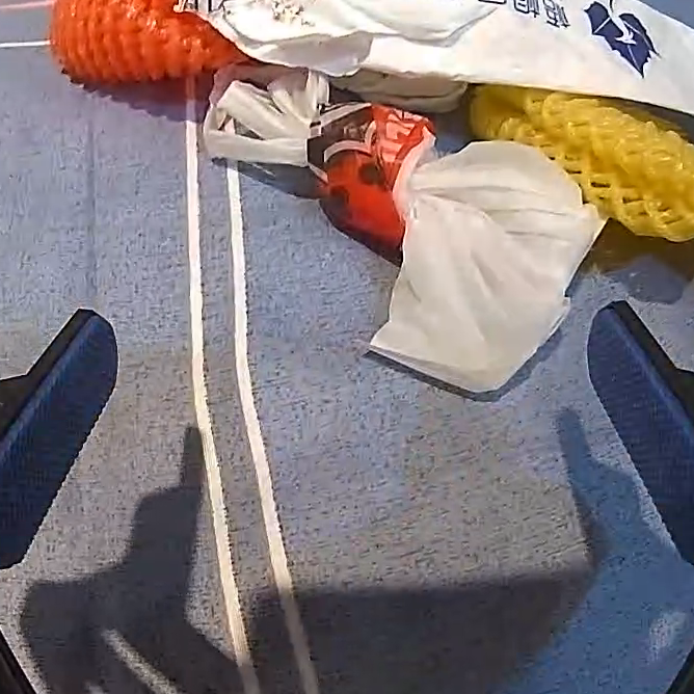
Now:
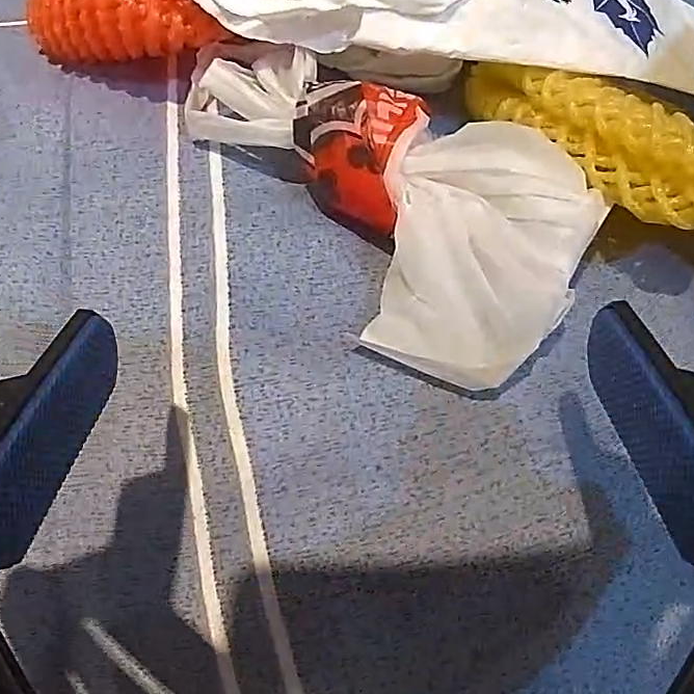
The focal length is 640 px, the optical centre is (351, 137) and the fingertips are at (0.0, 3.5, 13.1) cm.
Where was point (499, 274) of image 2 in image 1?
[500, 286]
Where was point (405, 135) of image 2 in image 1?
[412, 154]
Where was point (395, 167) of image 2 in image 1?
[403, 184]
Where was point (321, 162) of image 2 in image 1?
[333, 179]
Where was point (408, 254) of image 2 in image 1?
[415, 266]
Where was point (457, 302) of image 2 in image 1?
[461, 311]
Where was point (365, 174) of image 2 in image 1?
[375, 190]
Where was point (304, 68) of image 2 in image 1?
[318, 90]
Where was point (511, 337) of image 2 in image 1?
[511, 343]
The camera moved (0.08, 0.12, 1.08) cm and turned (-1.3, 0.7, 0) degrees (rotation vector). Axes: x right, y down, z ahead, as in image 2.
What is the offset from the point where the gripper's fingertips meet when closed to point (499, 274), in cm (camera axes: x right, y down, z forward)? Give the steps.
Match in image 1: (500, 286)
Lens distortion: small
Without the rotation = (500, 286) rotated by (1.3, -0.7, 0) degrees = (491, 270)
Disparity in x = 491 - 499 = -8 px, too small to triangulate
Estimated depth ≈ 14.0 cm
Right of the camera = (x - centre x) · depth / focal length = (499 - 351) · 14.0 / 640 = 3.2 cm
Down from the camera = (y - centre y) · depth / focal length = (274 - 137) · 14.0 / 640 = 3.0 cm
From the fingertips = (right, down, depth) - fingertips = (3.2, 3.0, 14.0) - (0.0, 3.5, 13.1) = (3.2, -0.5, 0.9) cm
Would the fingertips close on that exact spot? maybe
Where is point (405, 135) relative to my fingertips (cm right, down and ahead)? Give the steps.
Match in image 1: (412, 154)
Lens distortion: small
Without the rotation = (412, 154) rotated by (1.3, -0.7, 0) degrees = (404, 139)
Disparity in y = 139 - 135 = 4 px, too small to triangulate
Estimated depth ≈ 15.6 cm
Right of the camera = (x - centre x) · depth / focal length = (405 - 351) · 15.6 / 640 = 1.3 cm
Down from the camera = (y - centre y) · depth / focal length = (135 - 137) · 15.6 / 640 = 0.0 cm
From the fingertips = (right, down, depth) - fingertips = (1.3, 0.0, 15.6) - (0.0, 3.5, 13.1) = (1.3, -3.5, 2.5) cm
Would the fingertips close on that exact spot? no
